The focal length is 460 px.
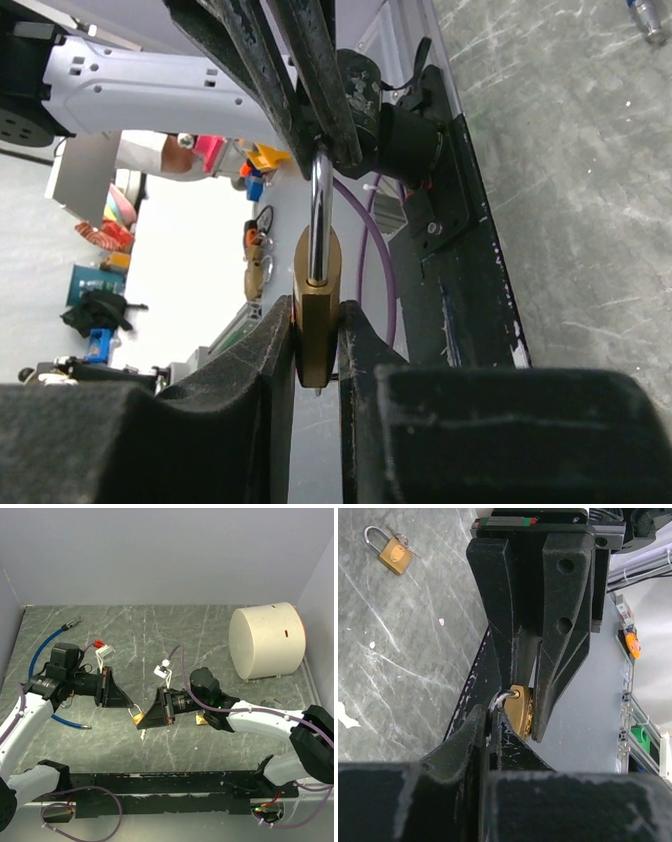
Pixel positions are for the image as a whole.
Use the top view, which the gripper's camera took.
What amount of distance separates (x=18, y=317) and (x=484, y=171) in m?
2.823

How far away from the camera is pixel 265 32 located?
0.095 metres

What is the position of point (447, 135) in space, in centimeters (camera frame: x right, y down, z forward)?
(10.3, -10.7, 41.6)

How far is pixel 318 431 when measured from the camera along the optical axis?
528mm

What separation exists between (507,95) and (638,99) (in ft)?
0.376

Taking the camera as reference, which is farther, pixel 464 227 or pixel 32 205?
pixel 32 205

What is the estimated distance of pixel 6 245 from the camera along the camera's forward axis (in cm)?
261.5

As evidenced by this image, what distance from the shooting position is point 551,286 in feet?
0.974

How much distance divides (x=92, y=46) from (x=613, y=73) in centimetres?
38.0

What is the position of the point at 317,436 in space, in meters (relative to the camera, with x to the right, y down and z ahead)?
(-0.021, 0.213, 0.526)

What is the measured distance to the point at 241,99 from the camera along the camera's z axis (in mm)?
357

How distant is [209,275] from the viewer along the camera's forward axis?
2.176m

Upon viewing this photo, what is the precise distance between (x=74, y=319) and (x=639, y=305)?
2673 mm

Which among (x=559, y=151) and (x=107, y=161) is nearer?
(x=559, y=151)

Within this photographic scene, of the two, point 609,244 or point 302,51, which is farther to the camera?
point 609,244

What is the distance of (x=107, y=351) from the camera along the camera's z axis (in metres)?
2.401

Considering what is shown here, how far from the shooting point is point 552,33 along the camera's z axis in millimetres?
341
